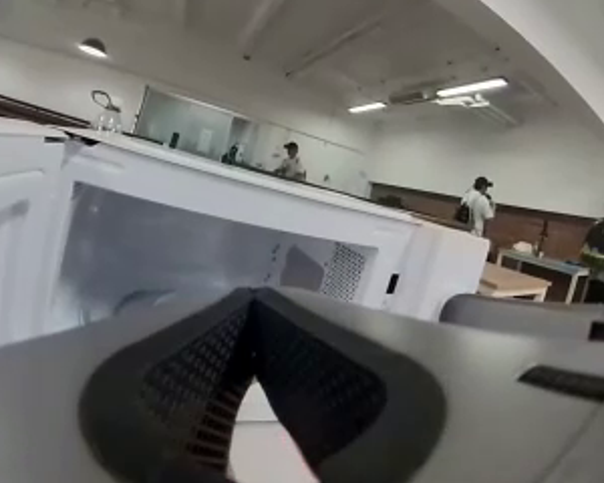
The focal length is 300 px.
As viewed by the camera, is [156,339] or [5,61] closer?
[156,339]

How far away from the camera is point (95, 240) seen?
1.268 ft

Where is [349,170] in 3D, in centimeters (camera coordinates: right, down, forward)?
(83.0, -118.4, 515.7)

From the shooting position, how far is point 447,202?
15.751 feet

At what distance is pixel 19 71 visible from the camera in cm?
287.3

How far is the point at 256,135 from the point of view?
4.433 metres

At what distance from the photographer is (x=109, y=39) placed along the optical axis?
3.257m

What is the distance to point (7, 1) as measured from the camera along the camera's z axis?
228.1 cm

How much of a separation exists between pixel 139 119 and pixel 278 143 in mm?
2273

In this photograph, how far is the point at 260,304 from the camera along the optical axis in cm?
10.7

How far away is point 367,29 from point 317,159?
2.237 metres

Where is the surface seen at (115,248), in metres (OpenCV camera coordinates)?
(-0.282, 0.026, 0.424)

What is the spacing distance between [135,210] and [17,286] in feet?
0.991

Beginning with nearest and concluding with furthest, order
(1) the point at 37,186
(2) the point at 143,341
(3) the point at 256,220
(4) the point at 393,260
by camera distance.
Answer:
(2) the point at 143,341
(1) the point at 37,186
(3) the point at 256,220
(4) the point at 393,260

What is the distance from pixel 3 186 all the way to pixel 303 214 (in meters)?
0.208

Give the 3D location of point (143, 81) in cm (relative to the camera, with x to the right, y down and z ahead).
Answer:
(-236.8, -233.3, 369.4)

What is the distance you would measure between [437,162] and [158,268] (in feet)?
17.336

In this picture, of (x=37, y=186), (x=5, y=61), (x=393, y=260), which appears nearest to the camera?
(x=37, y=186)

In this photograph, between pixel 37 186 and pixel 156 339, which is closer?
pixel 156 339

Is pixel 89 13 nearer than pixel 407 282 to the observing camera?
No

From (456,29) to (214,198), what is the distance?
3.845m

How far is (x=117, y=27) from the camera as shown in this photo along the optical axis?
323.6 centimetres

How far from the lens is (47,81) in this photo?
3.129 metres
